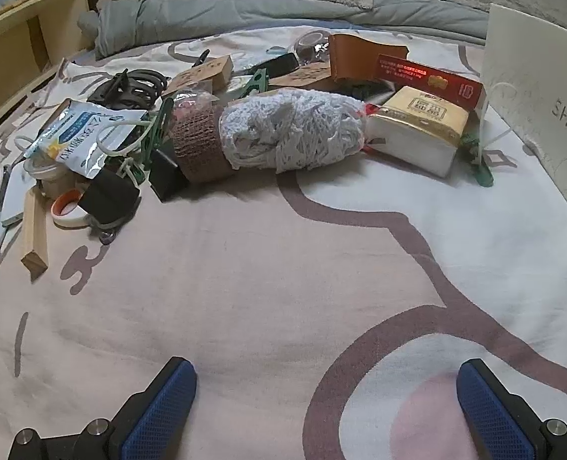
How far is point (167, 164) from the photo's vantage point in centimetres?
16.1

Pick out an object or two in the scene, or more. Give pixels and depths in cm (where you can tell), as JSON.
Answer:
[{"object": "patterned bedspread", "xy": [276, 309], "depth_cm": 11.1}, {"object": "brown band", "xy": [200, 141]}]

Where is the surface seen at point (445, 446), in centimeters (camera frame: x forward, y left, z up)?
(6.8, -4.9, -6.7)

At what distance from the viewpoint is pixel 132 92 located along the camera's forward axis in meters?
0.228

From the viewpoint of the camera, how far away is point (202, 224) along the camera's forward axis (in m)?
0.150

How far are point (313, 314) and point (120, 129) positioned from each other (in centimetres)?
18.9

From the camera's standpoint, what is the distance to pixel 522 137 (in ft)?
0.655

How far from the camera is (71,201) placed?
18.9 centimetres

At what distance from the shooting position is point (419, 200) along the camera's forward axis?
5.80 inches

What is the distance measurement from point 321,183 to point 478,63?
1.244ft

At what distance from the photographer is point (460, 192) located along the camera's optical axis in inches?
5.93

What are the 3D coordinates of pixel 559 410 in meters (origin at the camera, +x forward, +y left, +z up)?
(0.064, -0.101, -0.064)

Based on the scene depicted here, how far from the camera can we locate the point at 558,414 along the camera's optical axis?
6.3cm

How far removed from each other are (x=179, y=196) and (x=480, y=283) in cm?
15.8

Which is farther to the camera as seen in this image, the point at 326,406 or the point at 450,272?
the point at 450,272

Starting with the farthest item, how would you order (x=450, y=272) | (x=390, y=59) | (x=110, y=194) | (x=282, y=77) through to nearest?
(x=282, y=77), (x=390, y=59), (x=110, y=194), (x=450, y=272)

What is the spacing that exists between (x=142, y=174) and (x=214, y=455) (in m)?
0.173

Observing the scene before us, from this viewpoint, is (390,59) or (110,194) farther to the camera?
(390,59)
